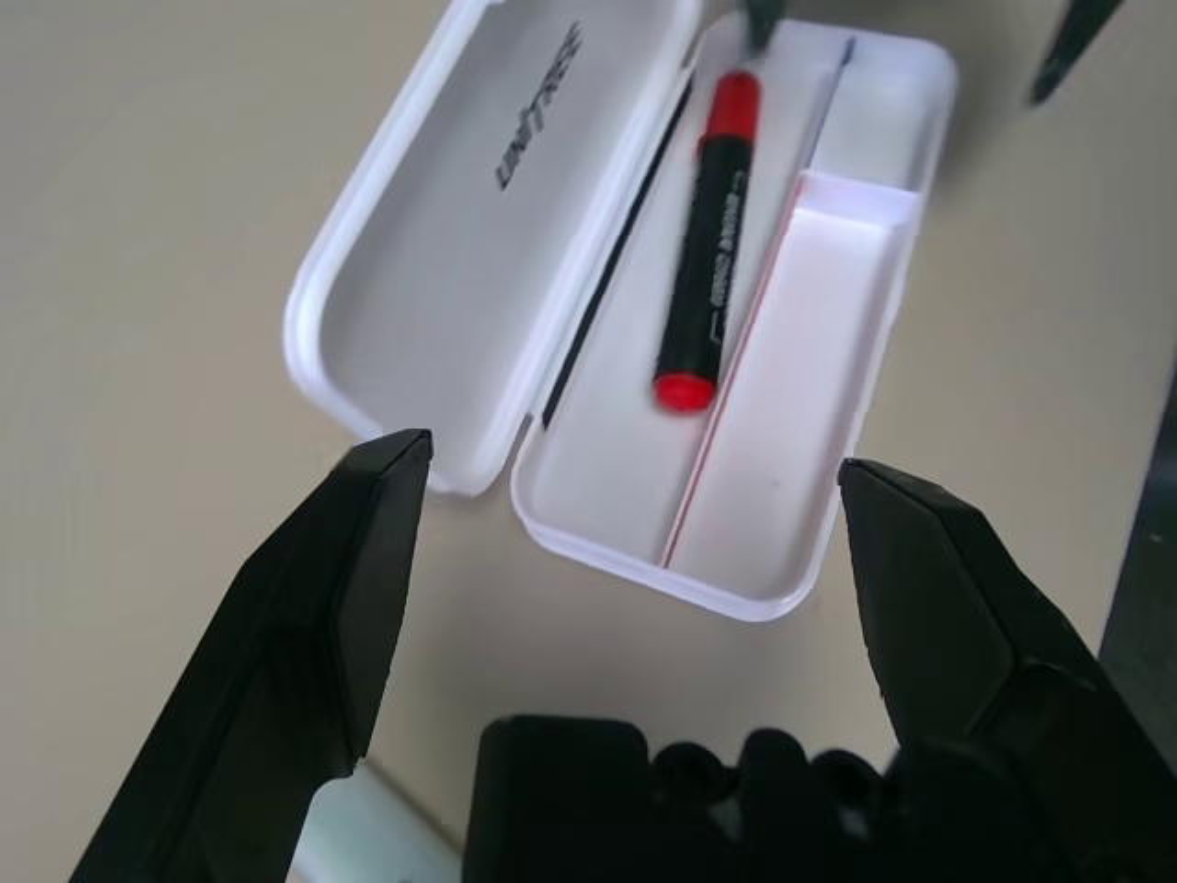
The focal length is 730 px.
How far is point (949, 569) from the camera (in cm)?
8.8
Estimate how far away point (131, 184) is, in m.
0.280
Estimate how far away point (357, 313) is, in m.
0.147
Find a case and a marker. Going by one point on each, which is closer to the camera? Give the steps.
Case: at (480, 295), depth ≈ 18.6 cm
Marker: at (696, 326), depth ≈ 20.8 cm
Compare the depths: 18.6 < 20.8
Closer: case
